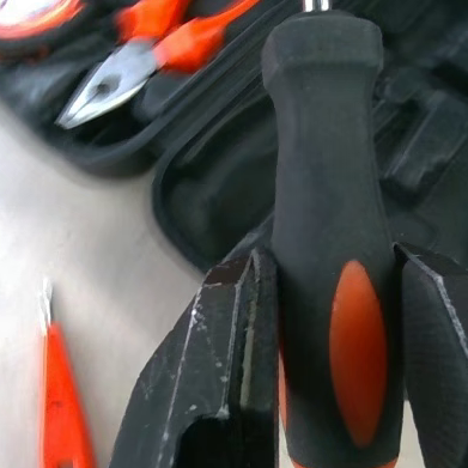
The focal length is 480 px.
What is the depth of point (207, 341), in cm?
6.1
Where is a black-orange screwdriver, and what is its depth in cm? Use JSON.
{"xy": [340, 390], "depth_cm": 8.2}
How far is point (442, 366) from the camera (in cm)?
6.4
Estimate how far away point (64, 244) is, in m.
0.18
